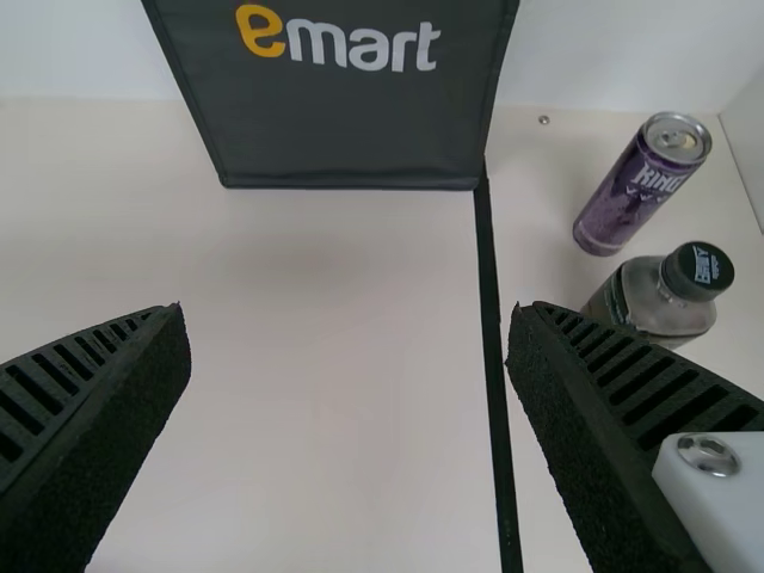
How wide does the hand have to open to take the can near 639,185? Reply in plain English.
Something like 5.6 cm.
